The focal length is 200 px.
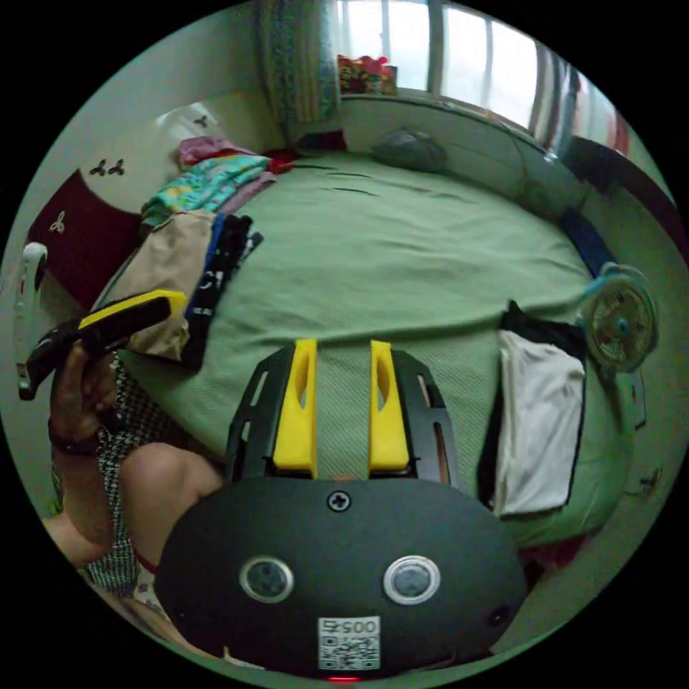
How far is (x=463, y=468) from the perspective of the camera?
25.0 centimetres

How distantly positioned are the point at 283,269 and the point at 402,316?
29.0 cm

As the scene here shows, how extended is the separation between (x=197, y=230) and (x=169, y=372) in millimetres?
330

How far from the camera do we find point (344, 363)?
0.342m

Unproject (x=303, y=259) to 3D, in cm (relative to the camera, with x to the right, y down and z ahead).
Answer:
(-10.2, -21.5, 44.8)

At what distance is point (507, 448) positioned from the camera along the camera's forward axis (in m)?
0.225

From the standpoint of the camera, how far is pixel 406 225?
0.521m

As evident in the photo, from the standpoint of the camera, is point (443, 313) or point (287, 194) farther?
point (287, 194)

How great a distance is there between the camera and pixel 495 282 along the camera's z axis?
0.413 metres

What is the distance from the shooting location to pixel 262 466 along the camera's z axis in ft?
0.188

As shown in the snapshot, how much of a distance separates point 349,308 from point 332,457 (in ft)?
0.872

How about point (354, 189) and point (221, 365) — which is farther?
point (354, 189)

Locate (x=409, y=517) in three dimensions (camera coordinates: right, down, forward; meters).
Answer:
(0.017, 0.044, 0.040)

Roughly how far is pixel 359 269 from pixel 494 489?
1.622ft

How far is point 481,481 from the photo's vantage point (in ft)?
0.770

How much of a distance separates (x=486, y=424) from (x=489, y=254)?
1.592 feet

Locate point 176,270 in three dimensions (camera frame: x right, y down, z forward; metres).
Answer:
(-0.348, -0.161, 0.304)

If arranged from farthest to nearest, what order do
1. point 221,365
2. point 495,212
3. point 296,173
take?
point 296,173, point 495,212, point 221,365

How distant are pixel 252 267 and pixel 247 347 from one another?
21.8 cm

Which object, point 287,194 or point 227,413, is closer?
point 227,413

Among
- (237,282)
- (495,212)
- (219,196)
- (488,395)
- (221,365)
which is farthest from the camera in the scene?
(495,212)

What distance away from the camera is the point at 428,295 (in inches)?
15.77

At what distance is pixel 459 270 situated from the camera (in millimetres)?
428
